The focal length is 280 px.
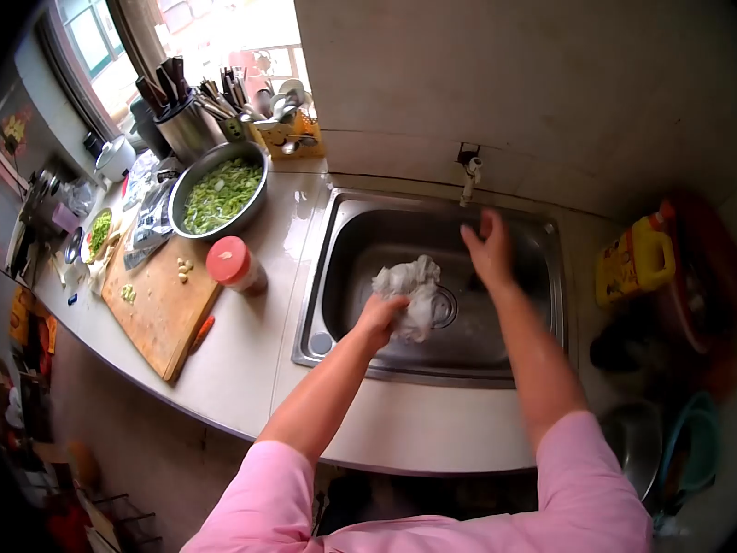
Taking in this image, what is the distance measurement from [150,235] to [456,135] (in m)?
0.729

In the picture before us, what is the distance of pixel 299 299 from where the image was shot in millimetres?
525

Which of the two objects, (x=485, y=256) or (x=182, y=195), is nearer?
(x=485, y=256)

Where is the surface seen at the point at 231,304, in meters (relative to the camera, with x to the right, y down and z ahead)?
(-0.279, 0.058, 0.527)

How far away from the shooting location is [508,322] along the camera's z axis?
31.9cm

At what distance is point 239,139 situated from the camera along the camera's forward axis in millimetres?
580

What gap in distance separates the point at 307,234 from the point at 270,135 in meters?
0.263

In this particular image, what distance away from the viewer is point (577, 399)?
245 millimetres

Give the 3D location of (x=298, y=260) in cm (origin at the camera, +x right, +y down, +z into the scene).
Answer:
(-14.2, -3.1, 55.8)

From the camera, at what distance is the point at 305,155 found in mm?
644

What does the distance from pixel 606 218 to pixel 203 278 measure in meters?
1.041

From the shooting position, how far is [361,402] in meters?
0.455

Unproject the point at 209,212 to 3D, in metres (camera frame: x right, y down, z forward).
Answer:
(-0.363, -0.140, 0.556)

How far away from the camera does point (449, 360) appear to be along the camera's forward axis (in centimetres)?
61.4

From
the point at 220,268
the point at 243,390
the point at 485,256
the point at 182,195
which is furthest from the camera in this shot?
the point at 182,195

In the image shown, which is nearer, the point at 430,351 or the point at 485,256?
the point at 485,256

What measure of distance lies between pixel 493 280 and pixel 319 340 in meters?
0.322

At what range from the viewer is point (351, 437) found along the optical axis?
44.2 cm

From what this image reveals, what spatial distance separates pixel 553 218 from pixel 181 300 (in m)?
0.881

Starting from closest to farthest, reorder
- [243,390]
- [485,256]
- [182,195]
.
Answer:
[485,256], [243,390], [182,195]

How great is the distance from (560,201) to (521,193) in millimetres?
115

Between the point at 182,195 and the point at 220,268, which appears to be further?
the point at 182,195

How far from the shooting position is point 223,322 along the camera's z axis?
1.701ft
